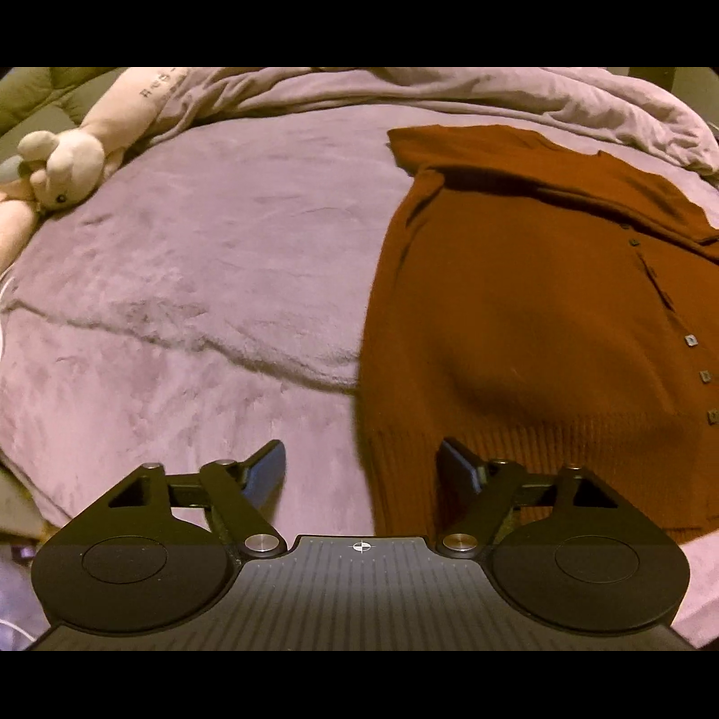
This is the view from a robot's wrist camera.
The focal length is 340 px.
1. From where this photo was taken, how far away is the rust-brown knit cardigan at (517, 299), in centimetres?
17.9 centimeters
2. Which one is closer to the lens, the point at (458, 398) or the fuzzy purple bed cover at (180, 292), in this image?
the point at (458, 398)
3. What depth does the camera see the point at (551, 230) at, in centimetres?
22.1 centimeters
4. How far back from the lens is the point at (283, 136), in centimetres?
40.8 centimeters
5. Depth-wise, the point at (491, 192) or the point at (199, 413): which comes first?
the point at (199, 413)
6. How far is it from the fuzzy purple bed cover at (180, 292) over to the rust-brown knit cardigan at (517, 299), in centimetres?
21.8 centimeters
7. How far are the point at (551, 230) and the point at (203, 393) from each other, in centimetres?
27.5 centimeters
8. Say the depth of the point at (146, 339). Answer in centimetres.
20.2 centimeters
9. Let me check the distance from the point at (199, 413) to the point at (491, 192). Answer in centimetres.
29.0 centimeters
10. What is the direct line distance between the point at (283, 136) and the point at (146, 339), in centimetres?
38.2 centimeters
